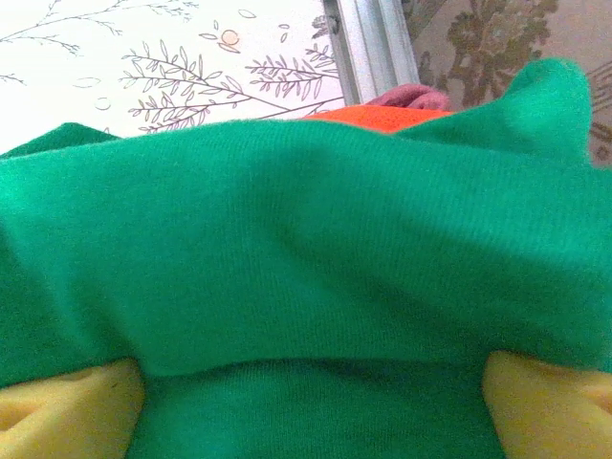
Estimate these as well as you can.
How far do you reckon the spot at (50, 107) is from the spot at (519, 21) (metres)? Number only. 0.193
Judging by depth only, is the spot at (519, 21) nearer to the viewer than the spot at (426, 183)? no
Estimate the camera's range to the spot at (249, 88). [metres] Number only. 0.167
For this image, is the spot at (50, 107) less than 0.079 m away from the camera? no
